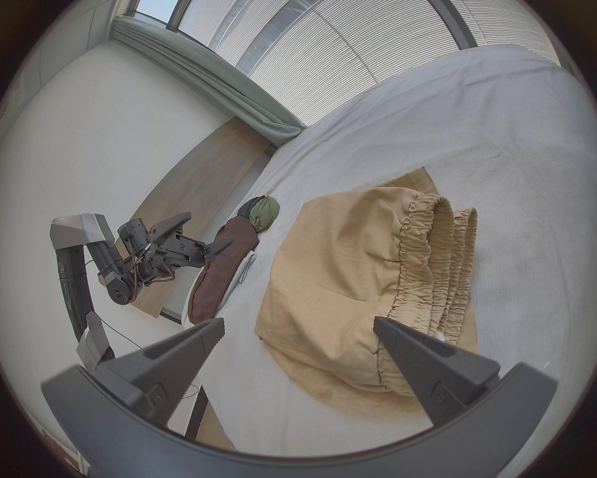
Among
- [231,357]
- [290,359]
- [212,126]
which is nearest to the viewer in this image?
[290,359]

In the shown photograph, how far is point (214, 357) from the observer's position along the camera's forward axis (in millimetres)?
283

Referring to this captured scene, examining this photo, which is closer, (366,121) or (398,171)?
(398,171)

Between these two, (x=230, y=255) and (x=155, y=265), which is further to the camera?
(x=230, y=255)

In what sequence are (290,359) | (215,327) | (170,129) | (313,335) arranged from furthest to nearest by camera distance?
(170,129), (290,359), (313,335), (215,327)

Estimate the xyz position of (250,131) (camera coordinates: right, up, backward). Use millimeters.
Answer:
(-394, 901, -1163)

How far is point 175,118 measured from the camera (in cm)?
81.2

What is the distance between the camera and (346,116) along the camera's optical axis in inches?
22.46

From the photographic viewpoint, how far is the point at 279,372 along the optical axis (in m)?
0.169

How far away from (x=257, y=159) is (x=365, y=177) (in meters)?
1.140

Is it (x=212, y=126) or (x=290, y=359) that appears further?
(x=212, y=126)

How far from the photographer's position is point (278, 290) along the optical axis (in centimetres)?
18.5

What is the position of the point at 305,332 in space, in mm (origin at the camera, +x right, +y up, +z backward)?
(7, -77, -123)

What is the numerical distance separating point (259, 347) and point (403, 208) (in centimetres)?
26.5

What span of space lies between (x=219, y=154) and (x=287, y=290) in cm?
117.0

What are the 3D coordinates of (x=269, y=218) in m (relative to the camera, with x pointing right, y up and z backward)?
(-0.081, 0.059, -0.453)

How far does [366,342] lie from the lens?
8.9 centimetres

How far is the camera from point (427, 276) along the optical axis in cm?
10.1

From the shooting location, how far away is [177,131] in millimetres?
826

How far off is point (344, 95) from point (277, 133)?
566 mm

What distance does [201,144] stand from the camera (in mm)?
908

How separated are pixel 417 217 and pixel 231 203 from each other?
3.508ft

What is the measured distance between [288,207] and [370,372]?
1.315 feet
